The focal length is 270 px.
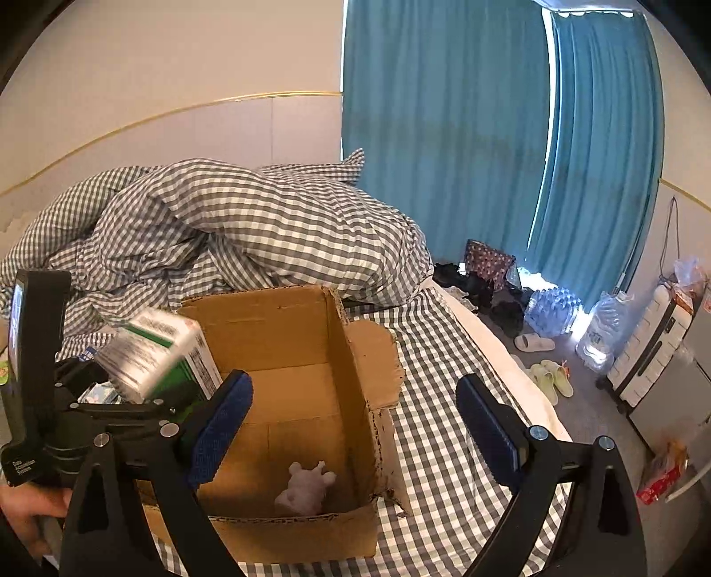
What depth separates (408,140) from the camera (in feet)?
4.322

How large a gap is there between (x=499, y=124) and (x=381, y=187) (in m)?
0.954

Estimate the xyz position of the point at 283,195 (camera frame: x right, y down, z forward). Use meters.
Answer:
(-0.108, -0.152, 0.381)

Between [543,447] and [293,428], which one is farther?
[293,428]

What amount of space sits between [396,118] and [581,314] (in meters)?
1.694

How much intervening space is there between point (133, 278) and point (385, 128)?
1336mm

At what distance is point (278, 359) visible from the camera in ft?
1.372

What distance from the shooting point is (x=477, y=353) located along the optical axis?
0.439 m

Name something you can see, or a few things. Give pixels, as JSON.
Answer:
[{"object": "suitcase", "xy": [649, 355]}, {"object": "carton", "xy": [156, 360]}]

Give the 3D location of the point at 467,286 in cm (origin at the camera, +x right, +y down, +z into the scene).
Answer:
(73.0, -7.7, 168.9)

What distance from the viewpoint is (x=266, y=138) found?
1101mm

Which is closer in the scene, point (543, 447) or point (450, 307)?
point (543, 447)

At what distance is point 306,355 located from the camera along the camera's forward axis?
0.426 meters

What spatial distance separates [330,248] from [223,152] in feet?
3.700

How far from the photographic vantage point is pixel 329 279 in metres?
0.368

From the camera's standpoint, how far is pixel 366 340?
0.268 metres

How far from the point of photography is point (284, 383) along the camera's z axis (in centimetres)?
40.7

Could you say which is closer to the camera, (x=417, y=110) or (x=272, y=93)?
(x=272, y=93)
